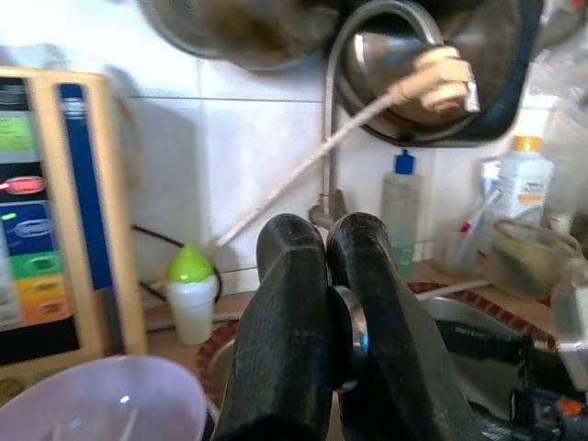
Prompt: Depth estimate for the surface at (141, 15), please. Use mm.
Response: Roughly 410 mm.

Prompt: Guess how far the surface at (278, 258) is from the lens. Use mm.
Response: Roughly 75 mm.

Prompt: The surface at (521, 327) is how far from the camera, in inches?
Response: Roughly 19 in.

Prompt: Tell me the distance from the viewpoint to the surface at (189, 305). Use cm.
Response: Roughly 40 cm.

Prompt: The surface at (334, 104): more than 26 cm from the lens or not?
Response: Yes.

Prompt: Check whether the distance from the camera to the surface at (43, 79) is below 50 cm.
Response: Yes.

